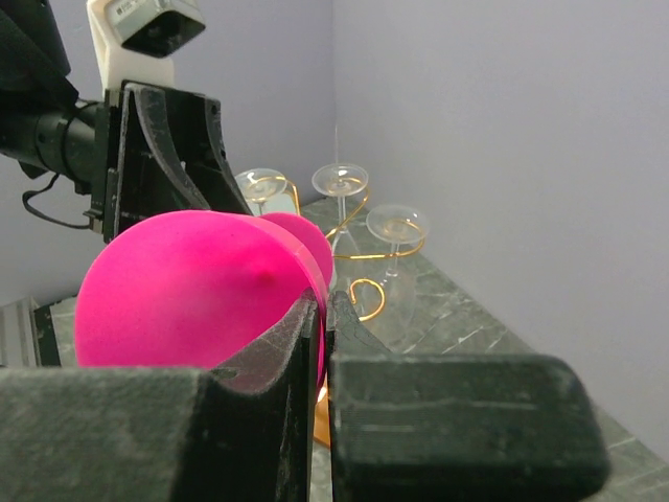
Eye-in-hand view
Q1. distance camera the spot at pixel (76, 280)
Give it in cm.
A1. Approx. 83.8 cm

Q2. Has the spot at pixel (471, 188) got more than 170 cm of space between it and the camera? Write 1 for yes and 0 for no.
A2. 0

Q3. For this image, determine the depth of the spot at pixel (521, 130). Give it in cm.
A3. Approx. 58.9 cm

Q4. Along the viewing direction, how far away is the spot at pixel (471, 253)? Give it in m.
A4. Approx. 0.776 m

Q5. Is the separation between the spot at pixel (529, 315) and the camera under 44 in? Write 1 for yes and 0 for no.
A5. 1

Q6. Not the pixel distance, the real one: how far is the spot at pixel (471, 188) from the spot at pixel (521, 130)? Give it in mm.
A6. Approx. 145 mm

